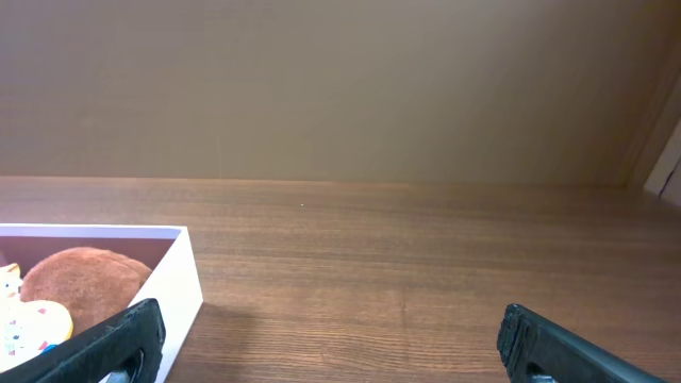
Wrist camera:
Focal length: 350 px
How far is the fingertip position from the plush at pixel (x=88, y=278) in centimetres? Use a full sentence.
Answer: The plush at pixel (x=88, y=278) lies roughly 26.0 centimeters from the fingertips.
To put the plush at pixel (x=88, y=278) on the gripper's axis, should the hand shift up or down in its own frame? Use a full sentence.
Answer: In the gripper's frame, pointing straight at the plush at pixel (x=88, y=278) requires the gripper to move down.
